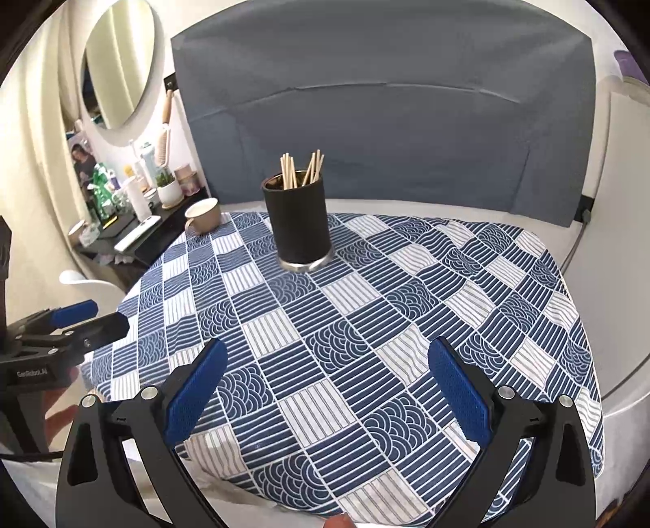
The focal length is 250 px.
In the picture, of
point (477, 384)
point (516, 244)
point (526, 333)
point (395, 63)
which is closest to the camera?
point (477, 384)

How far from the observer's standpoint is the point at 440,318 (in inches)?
13.94

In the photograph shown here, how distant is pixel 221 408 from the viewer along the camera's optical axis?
0.924 feet

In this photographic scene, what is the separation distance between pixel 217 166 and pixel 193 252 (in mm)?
297

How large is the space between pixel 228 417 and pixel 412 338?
10.91 inches

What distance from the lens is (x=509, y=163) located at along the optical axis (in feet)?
1.483

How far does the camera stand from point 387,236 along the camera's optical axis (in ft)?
1.723

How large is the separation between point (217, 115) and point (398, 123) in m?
0.489

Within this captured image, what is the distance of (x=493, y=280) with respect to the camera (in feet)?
1.289

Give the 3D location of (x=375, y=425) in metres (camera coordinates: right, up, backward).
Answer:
(0.061, -0.183, -0.251)

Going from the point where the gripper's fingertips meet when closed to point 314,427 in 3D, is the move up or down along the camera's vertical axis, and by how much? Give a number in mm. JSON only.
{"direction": "down", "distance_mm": 153}

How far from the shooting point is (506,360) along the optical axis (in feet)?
0.903

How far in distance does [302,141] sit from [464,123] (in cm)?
40.2

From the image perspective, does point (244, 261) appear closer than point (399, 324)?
No

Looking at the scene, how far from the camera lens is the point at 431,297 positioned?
0.388m

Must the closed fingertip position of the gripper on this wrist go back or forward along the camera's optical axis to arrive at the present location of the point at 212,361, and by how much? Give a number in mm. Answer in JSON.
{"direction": "back", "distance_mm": 32}

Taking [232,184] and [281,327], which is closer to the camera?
[281,327]

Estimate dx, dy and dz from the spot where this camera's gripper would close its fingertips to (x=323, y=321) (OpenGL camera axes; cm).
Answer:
(-0.2, -4.3, -25.0)

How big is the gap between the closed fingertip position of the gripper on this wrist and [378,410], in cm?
20.1

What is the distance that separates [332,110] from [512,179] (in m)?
0.484

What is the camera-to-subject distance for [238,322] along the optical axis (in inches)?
15.50

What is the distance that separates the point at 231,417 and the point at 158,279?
1.318 feet

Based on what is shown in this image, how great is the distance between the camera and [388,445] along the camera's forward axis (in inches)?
9.05

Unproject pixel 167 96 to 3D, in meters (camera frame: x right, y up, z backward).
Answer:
(-0.471, 0.525, -0.507)

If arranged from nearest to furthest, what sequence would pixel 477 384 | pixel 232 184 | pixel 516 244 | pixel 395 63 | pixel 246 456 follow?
1. pixel 477 384
2. pixel 246 456
3. pixel 395 63
4. pixel 516 244
5. pixel 232 184

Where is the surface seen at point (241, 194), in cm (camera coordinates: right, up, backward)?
(-26.0, 23.8, -73.2)

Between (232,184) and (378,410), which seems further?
(232,184)
